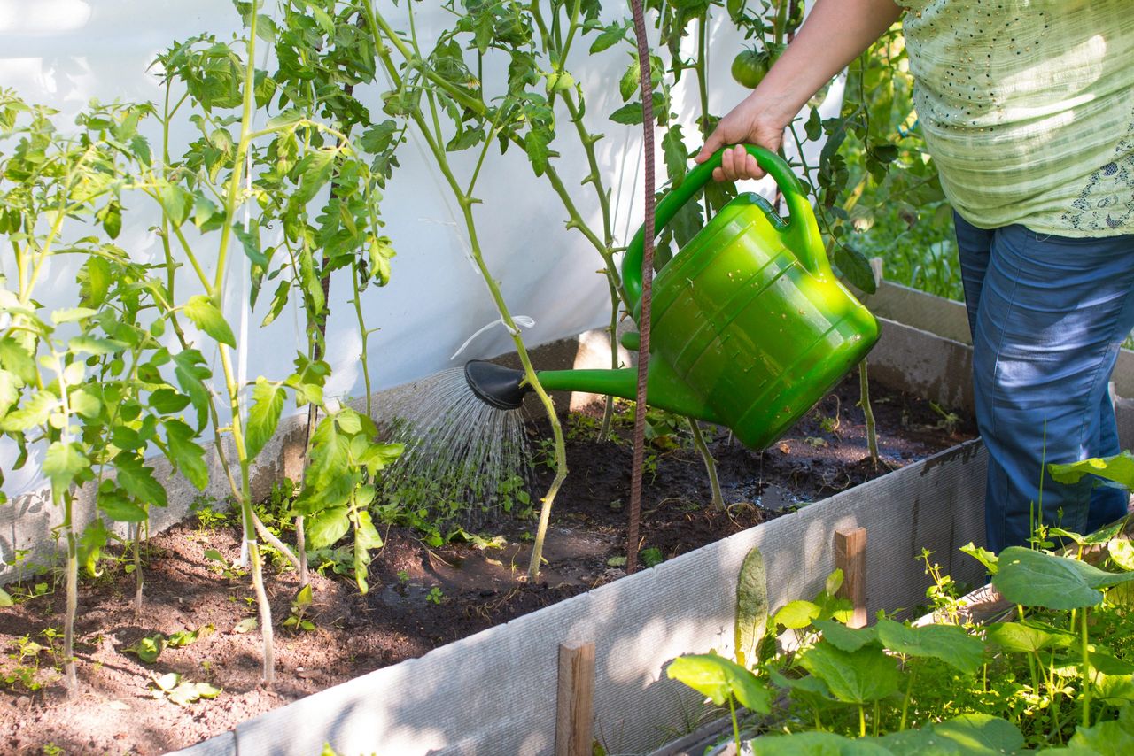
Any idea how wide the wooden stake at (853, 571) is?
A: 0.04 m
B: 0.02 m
A
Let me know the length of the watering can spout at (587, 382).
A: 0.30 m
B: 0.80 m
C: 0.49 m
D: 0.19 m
A
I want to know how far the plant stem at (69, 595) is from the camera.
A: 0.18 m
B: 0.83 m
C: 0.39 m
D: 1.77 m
D
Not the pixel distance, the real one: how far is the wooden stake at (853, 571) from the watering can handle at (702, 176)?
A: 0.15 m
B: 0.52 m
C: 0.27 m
B
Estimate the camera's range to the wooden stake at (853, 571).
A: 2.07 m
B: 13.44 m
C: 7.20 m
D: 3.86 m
A
